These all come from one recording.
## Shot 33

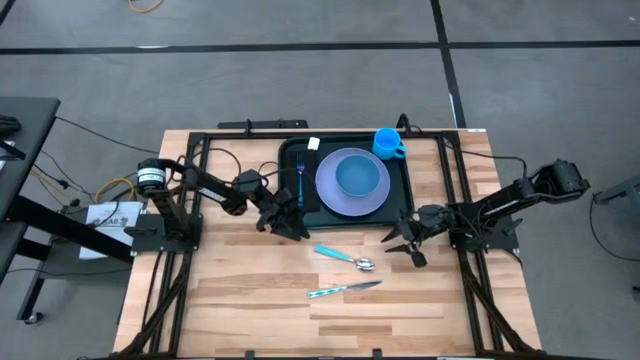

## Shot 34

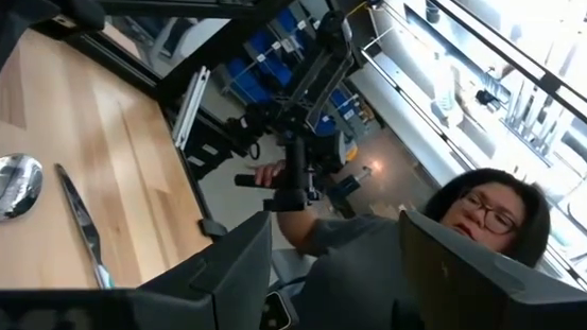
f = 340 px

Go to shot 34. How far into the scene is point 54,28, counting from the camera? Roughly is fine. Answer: 45 centimeters
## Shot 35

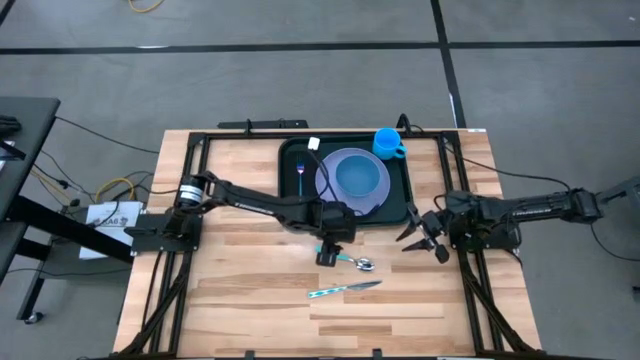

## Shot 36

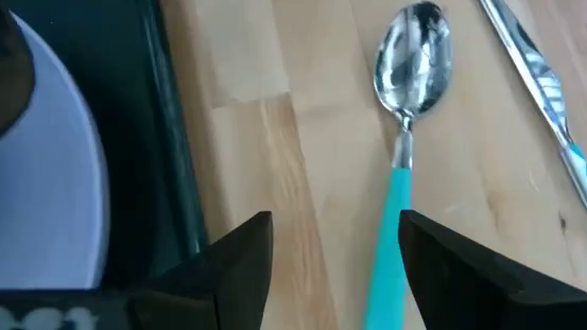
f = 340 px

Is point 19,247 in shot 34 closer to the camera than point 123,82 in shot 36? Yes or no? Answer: no
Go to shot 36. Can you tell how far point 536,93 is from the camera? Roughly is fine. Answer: 16 centimeters
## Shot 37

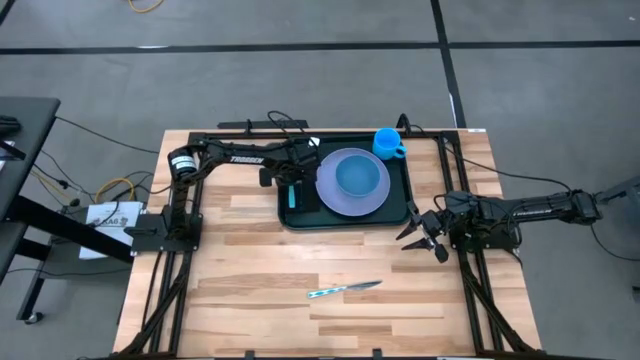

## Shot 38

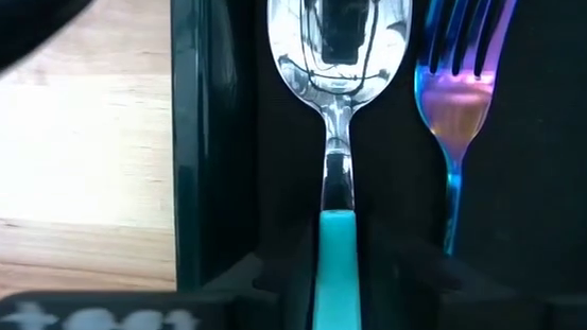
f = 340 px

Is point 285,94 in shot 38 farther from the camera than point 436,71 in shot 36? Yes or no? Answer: no
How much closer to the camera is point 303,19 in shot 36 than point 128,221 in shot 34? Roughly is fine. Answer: 18 centimeters
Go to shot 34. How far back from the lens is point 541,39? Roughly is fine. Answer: 263 centimeters
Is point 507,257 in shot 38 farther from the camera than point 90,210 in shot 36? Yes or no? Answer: no
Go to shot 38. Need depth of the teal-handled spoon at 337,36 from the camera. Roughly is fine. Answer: 9 centimeters
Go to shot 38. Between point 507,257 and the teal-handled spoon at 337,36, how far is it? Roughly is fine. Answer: 8 centimeters
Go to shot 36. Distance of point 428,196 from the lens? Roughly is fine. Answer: 16 centimeters
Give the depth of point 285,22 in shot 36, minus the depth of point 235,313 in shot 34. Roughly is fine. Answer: 12 centimeters
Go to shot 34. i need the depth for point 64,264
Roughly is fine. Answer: 27 centimeters
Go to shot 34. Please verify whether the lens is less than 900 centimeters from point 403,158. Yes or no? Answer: yes
